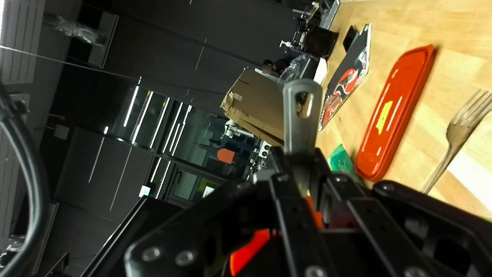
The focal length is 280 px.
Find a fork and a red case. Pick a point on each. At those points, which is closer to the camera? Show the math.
Fork: pixel (457, 134), depth ≈ 32.5 cm
Red case: pixel (396, 115), depth ≈ 45.9 cm
Comparison: 32.5 < 45.9
Closer to the camera: fork
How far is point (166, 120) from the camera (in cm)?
502.8
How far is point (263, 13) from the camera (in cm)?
481.0
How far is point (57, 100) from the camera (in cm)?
484.8
